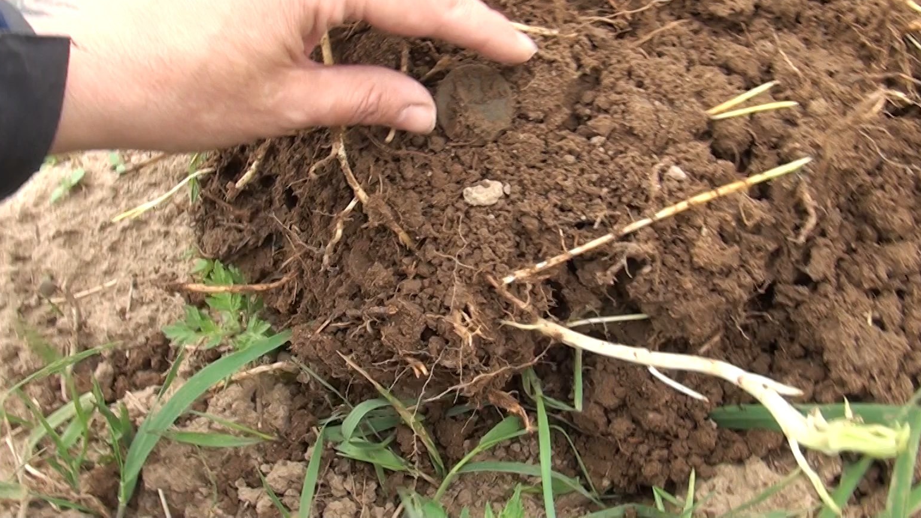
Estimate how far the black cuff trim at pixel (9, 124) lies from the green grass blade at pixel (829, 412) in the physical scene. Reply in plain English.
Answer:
Straight-line distance, the green grass blade at pixel (829, 412) to the black cuff trim at pixel (9, 124): 343 mm.
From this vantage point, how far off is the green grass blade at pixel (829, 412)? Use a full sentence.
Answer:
The green grass blade at pixel (829, 412) has a depth from the camera of 427 mm.
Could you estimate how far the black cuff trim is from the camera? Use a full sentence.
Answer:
The black cuff trim lies at roughly 388 mm from the camera.
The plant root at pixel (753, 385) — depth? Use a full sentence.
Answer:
The plant root at pixel (753, 385) is at a depth of 406 mm.
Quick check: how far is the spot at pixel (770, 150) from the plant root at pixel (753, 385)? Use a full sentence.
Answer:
Measured in 3D, the distance from the spot at pixel (770, 150) to the plant root at pixel (753, 385) is 101 mm.
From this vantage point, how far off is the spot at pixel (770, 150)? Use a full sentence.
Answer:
Along the camera's viewing axis, the spot at pixel (770, 150) is 440 mm out.
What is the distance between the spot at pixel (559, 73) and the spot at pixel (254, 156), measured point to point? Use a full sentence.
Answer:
The Euclidean distance from the spot at pixel (559, 73) to the spot at pixel (254, 156) measures 159 mm.
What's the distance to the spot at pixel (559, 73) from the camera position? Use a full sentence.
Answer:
Along the camera's viewing axis, the spot at pixel (559, 73) is 457 mm out.
